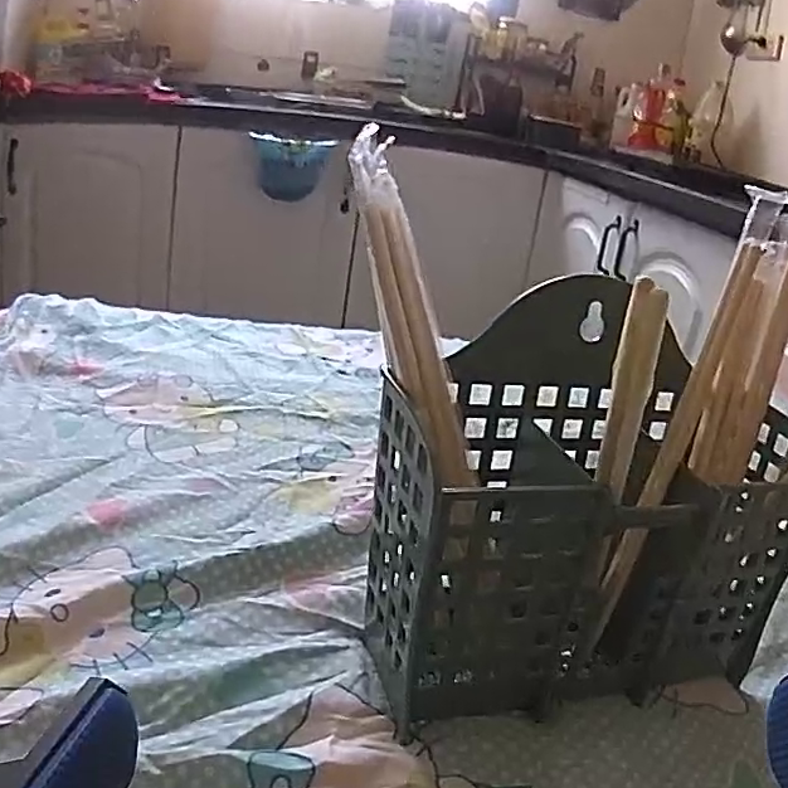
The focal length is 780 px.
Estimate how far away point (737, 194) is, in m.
1.234
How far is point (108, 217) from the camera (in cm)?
152.2
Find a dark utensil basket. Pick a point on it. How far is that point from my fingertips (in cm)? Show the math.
Where the fingertips would meet: pixel (439, 682), depth ≈ 13.1 cm
Dark utensil basket: pixel (480, 582), depth ≈ 26.5 cm
Ahead = object depth − fingertip depth = 26.5 − 13.1 = 13.4 cm
Right of the fingertips ≈ 1.4 cm
Down from the fingertips ≈ 0.0 cm
Straight-line distance = √(ahead² + right² + down²) = √(13.4² + 1.4² + 0.0²) = 13.5 cm
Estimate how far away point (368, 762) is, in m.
0.269
